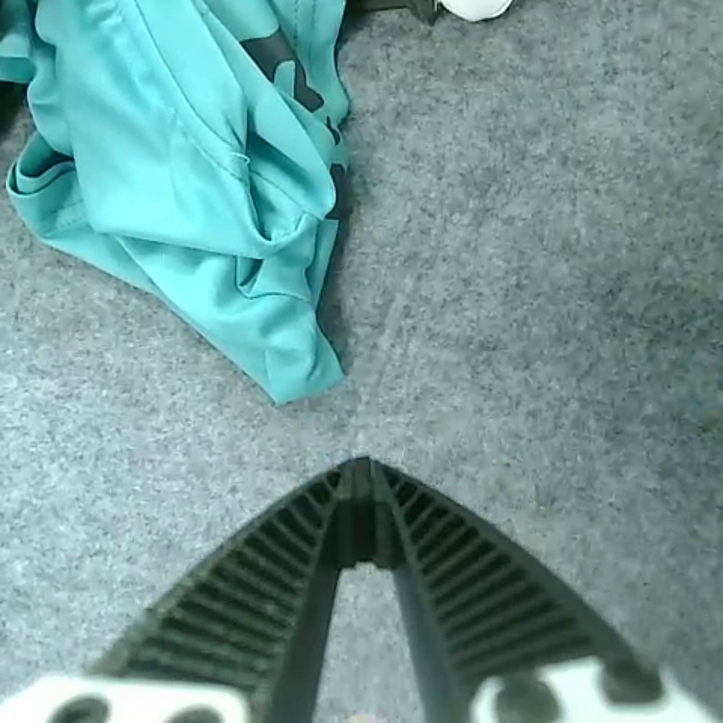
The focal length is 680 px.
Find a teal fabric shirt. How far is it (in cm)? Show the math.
Pixel: (181, 166)
Edges: (12, 201), (347, 201)
Size in the image = 347 - 12 = 335 px
True size ~ 12.2 cm
Distance from the camera = focal length * true size / size in the image = 680 * 12.2 / 335 = 24.8 cm
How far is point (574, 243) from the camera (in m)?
0.267
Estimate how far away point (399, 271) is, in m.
0.269
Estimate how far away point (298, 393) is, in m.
0.257
